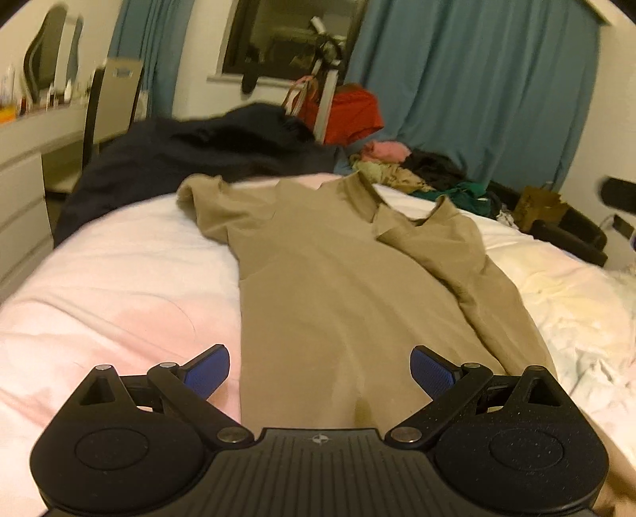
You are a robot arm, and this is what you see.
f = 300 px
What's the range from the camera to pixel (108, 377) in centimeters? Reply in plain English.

The camera is 7.3 cm from pixel (108, 377).

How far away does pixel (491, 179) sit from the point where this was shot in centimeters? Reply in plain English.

Close to 155.7 cm.

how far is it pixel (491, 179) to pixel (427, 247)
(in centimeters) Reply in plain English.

Straight line: 158.9 cm.

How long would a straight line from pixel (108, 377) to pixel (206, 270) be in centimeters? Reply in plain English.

20.3 cm

